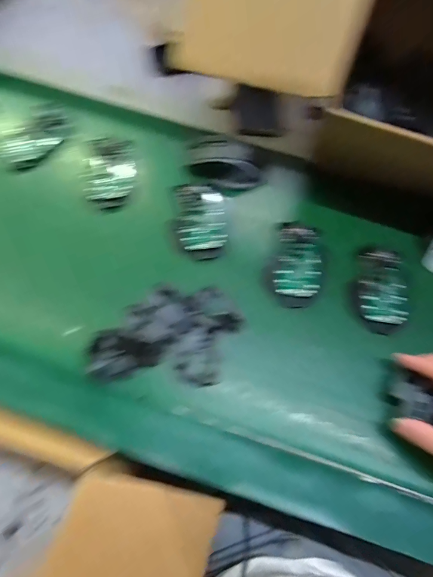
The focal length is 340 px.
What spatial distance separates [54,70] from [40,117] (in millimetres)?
212

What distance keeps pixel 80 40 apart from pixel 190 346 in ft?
1.997

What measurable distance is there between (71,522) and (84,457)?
0.162ft

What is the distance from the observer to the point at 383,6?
0.553 metres

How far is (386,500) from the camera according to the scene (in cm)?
30.5

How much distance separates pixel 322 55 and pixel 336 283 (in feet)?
0.783

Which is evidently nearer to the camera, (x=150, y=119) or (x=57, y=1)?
(x=150, y=119)

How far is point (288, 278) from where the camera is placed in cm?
40.7

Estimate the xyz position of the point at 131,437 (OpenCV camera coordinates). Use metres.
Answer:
(-0.085, 0.150, 0.334)

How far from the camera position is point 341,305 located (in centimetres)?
39.7

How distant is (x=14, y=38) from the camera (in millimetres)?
635

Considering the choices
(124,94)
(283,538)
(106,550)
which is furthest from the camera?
(124,94)

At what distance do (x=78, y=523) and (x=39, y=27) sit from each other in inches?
30.25

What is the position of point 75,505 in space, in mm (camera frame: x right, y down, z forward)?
(-117, 182, 276)

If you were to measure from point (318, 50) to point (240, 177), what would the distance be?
0.165 metres

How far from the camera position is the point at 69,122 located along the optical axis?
1.705ft

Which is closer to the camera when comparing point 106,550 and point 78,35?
point 106,550

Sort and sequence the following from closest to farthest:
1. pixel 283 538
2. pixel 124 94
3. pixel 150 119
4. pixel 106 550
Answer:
pixel 106 550 → pixel 283 538 → pixel 150 119 → pixel 124 94

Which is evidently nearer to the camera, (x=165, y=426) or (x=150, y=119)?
(x=165, y=426)

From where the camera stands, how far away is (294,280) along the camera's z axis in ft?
1.332

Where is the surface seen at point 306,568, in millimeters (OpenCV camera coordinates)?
(102, 319, 358)

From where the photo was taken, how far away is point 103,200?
461 mm

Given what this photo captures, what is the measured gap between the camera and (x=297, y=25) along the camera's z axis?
36.5 cm
